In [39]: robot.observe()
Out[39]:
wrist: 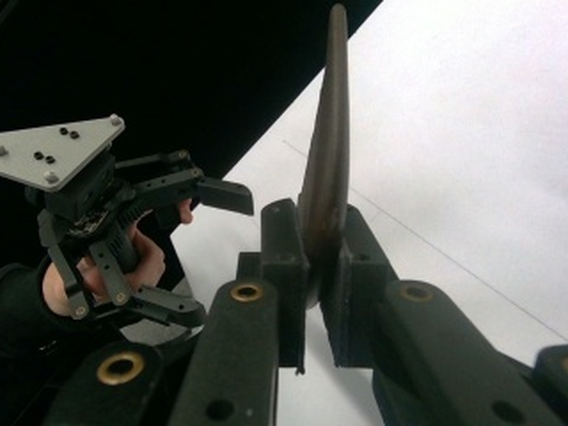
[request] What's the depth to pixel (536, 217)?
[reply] Its depth is about 245mm.
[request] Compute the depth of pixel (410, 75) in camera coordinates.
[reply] 395mm or so.
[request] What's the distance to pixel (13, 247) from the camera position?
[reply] I'd say 1069mm.
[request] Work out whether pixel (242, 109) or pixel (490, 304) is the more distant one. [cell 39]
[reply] Pixel (242, 109), by depth.
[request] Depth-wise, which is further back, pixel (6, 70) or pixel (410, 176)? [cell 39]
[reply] Pixel (6, 70) lies farther out.
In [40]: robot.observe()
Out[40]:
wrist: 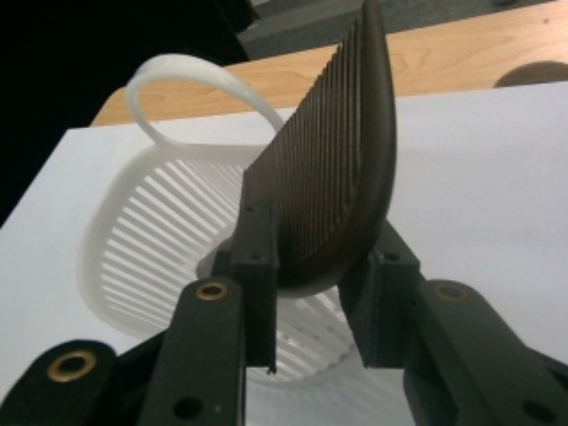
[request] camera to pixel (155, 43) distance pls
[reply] That's 1373mm.
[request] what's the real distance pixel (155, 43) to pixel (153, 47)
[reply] It's about 14mm.
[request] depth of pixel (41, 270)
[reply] 379mm or so.
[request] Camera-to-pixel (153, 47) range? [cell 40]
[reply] Roughly 1372mm.
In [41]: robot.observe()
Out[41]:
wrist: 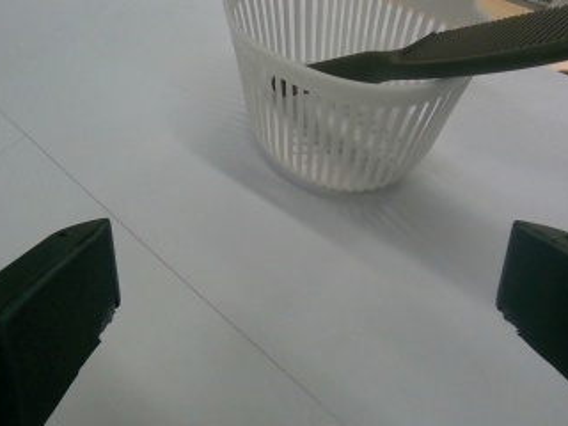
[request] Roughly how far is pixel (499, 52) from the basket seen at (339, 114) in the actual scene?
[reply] The distance is about 69mm.
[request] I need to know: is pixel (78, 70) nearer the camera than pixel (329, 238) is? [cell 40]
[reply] no
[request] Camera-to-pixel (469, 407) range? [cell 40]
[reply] Looks like 53mm.
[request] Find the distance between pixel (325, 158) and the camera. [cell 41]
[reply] Approximately 222mm.
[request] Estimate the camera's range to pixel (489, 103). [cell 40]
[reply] Approximately 236mm.
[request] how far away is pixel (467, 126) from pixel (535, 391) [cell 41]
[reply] It's about 171mm.
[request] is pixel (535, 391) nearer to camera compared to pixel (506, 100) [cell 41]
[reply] yes
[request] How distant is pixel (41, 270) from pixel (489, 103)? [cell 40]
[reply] It comes to 414mm.
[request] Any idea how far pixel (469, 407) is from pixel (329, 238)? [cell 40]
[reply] Roughly 38mm in a straight line.
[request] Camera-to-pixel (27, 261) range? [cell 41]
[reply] It's about 69mm away.
